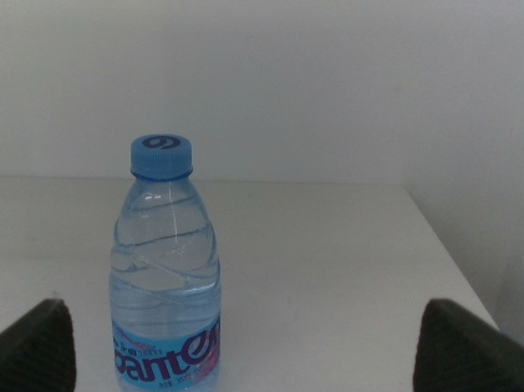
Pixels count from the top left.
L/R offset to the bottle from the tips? left: 36 millimetres
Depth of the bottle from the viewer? 314 millimetres
